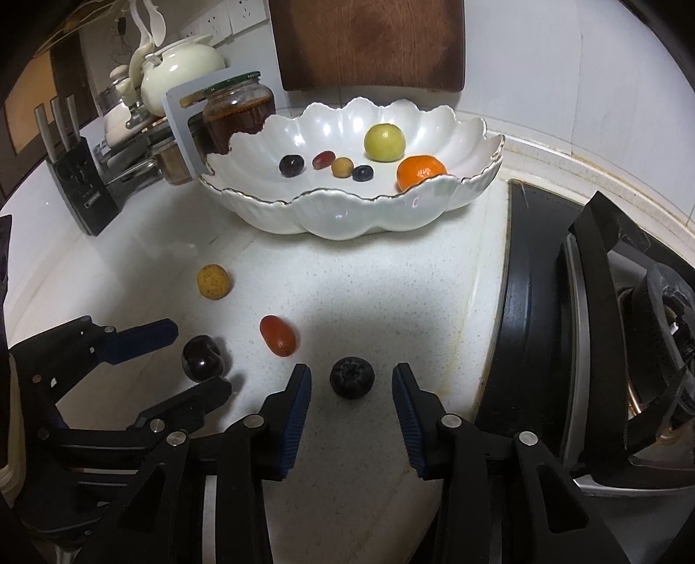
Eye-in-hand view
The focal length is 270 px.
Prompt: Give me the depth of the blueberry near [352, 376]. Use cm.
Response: Its depth is about 13 centimeters.

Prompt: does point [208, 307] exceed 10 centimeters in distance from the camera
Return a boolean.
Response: true

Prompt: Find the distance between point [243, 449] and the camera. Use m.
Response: Depth: 0.06 meters.

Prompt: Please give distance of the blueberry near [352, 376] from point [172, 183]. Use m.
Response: Estimated: 0.48 meters.

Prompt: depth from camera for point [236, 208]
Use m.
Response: About 0.17 meters.

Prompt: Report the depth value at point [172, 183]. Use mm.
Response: Somewhere near 377 millimeters.

